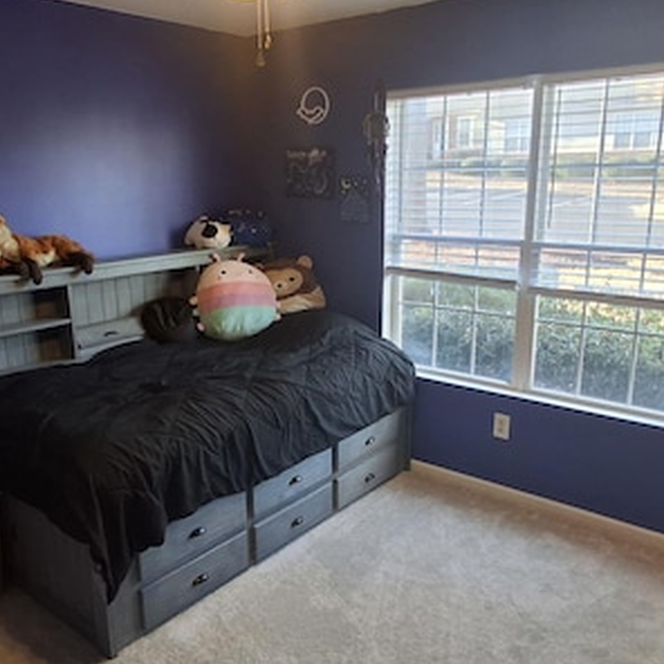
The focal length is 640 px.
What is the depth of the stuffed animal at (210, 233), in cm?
340.0
